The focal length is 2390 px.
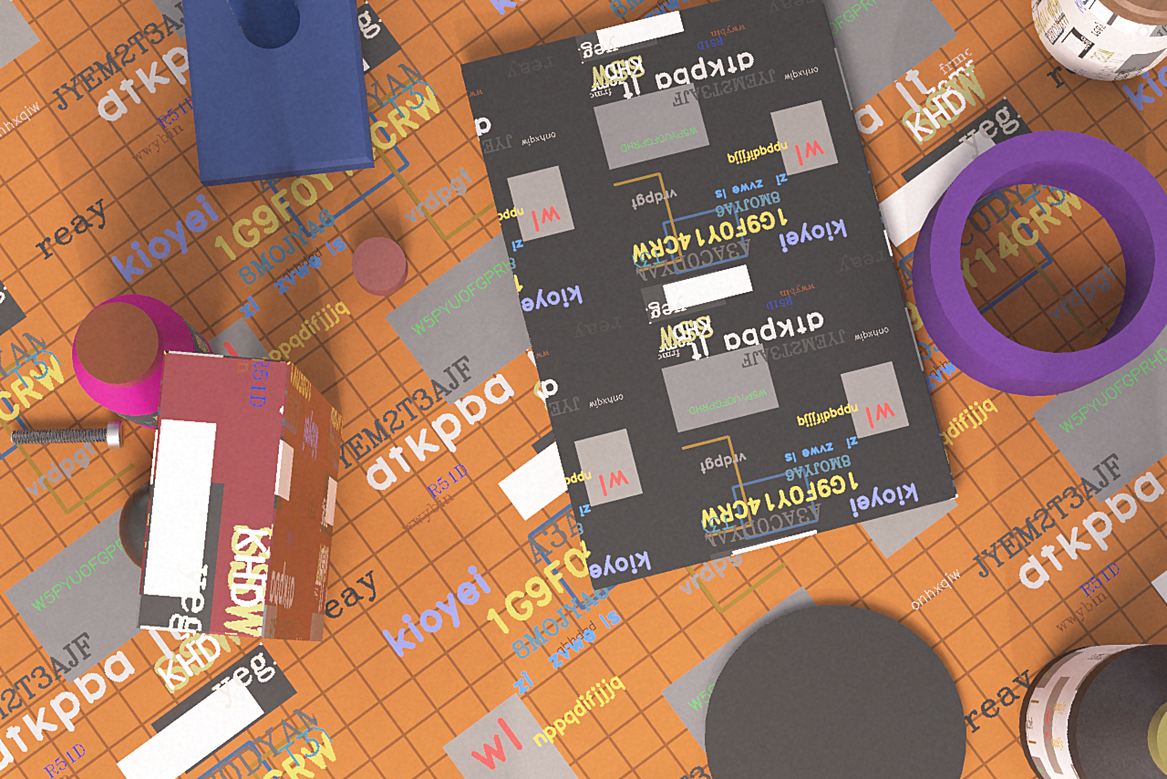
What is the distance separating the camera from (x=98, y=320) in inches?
34.24

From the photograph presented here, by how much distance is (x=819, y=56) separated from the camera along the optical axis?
0.971 meters

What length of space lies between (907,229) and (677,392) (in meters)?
0.118

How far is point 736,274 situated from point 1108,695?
23.1cm

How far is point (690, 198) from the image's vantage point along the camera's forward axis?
37.97 inches

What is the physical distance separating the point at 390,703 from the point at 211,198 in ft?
0.714

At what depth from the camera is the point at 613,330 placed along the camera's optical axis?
958 mm

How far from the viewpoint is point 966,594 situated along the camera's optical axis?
959 millimetres

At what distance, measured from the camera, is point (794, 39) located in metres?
0.972

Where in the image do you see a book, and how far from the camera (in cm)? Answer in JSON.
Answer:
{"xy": [707, 285], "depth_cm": 96.1}

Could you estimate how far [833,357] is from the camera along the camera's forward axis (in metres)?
0.958

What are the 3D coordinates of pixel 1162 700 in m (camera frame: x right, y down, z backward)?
(0.200, 0.107, -0.823)

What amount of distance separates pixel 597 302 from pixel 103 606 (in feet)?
0.762

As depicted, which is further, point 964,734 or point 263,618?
point 964,734

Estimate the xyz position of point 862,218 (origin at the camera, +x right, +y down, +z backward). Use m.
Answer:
(0.113, -0.069, -0.964)

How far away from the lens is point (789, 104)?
969 mm

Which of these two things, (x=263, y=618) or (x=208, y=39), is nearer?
(x=263, y=618)
